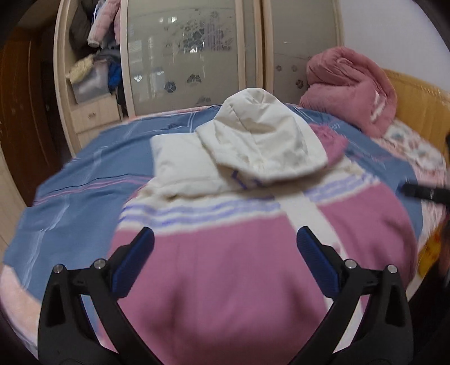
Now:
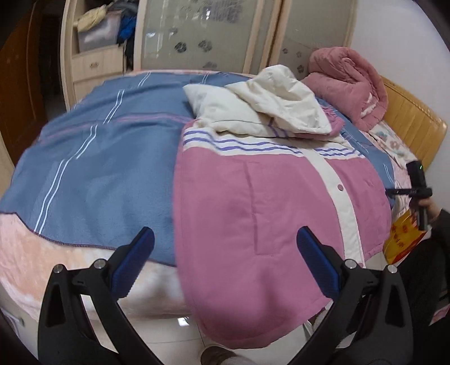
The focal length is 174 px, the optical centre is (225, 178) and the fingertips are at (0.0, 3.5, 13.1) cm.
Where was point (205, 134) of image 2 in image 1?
[141, 209]
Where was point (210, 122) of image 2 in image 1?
[156, 188]
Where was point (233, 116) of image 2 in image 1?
[183, 175]
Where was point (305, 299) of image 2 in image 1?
out of view
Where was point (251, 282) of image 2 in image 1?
out of view
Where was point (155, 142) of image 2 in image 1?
[108, 215]
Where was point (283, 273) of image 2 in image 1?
out of view
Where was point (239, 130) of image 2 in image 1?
[191, 193]
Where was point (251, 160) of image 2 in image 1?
[191, 239]
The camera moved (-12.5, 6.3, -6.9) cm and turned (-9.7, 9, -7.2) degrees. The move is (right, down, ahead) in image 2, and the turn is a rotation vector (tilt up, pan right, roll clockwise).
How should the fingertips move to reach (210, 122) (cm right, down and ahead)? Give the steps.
In image 1: (156, 188)
Lens distortion: small
With the camera's turn undone = (156, 188) rotated by (9.7, -9, 7.2) degrees = (122, 147)
Shift in x = 122 - 210 = -88 px
Pixels from centre = 122 - 225 = -103 px
Depth = (focal length * move right - pixels from centre * move ahead) / shift = (174 * (-12.5) - (-103) * (-6.9)) / (-88) = (-2175 - 710.7) / (-88) = -2885.7 / (-88) = 32.8 cm
Right of the camera ≈ -2.8 cm
Down from the camera ≈ -11.0 cm
Offset = (right, down, depth) - fingertips = (-2.8, -11.0, 32.8) - (0.0, 3.5, 13.1) = (-2.8, -14.5, 19.7) cm
Between the fingers? no
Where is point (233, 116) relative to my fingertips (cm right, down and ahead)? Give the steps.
In image 1: (183, 175)
Lens distortion: small
With the camera's turn undone = (183, 175) rotated by (9.7, -9, 7.2) degrees = (154, 137)
Shift in x = 154 - 233 = -79 px
Pixels from centre = 154 - 225 = -71 px
Depth = (focal length * move right - pixels from centre * move ahead) / shift = (174 * (-12.5) - (-71) * (-6.9)) / (-79) = (-2175 - 489.9) / (-79) = -2664.9 / (-79) = 33.7 cm
Right of the camera ≈ 1.7 cm
Down from the camera ≈ -12.8 cm
Offset = (right, down, depth) - fingertips = (1.7, -12.8, 33.7) - (0.0, 3.5, 13.1) = (1.7, -16.3, 20.6) cm
Between the fingers? no
